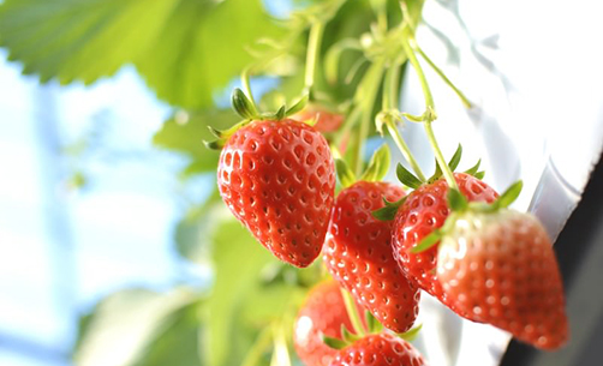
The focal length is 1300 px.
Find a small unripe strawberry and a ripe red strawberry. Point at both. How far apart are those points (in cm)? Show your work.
Small unripe strawberry: at (505, 275), depth ≈ 29.9 cm
Ripe red strawberry: at (370, 255), depth ≈ 35.7 cm
Gap in the image plane ≈ 2.8 cm
Depth gap = 35.7 − 29.9 = 5.8 cm
Straight-line distance = √(gap in the image plane² + depth gap²) = √(2.8² + 5.8²) = 6.4 cm
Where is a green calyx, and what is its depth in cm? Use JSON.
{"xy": [465, 208], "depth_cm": 31.2}
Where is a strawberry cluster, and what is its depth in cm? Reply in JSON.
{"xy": [388, 245], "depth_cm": 35.8}
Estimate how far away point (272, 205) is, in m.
0.353
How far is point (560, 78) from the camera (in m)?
0.345
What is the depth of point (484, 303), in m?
0.304
